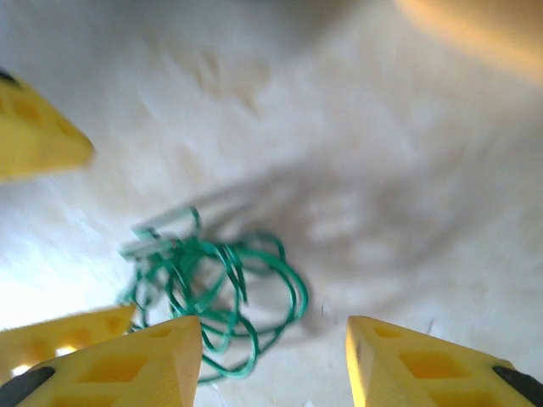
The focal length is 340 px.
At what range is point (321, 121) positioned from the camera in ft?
0.535

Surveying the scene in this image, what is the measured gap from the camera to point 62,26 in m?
0.193

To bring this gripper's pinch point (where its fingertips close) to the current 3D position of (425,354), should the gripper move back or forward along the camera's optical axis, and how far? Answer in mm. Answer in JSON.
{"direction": "back", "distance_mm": 22}

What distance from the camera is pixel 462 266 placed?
153mm

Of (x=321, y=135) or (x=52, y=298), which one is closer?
(x=321, y=135)

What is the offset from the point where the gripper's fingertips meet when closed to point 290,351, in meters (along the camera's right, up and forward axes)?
(0.009, -0.041, 0.082)

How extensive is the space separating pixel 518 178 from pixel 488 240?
0.098ft

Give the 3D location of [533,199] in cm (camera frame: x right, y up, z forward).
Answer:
(11.4, 0.3, 14.4)

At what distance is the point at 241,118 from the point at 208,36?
0.046 metres

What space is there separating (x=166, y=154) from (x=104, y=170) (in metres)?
0.042

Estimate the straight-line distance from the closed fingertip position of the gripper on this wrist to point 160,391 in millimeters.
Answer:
38

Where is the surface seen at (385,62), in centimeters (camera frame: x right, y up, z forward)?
(5.3, 6.7, 15.4)

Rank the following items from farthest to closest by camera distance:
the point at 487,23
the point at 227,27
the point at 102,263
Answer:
the point at 102,263 → the point at 227,27 → the point at 487,23

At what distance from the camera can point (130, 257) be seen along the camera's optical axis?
19.4 cm

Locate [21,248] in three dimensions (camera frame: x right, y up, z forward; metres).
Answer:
(-0.162, -0.027, 0.213)

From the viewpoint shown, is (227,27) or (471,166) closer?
(471,166)

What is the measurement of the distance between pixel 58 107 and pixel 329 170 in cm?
16.5

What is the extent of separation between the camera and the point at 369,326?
8.2 cm

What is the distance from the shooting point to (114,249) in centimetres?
19.6

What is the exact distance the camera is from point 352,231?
16.4 centimetres

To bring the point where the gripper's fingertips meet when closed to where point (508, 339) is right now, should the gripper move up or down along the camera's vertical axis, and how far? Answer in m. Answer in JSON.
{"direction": "down", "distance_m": 0.025}

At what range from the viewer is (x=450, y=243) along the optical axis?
154 mm

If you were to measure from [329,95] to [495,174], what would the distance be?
0.083 metres

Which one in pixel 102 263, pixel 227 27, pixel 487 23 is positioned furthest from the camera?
pixel 102 263

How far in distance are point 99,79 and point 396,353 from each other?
0.665 feet

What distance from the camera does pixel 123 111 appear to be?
0.618 feet
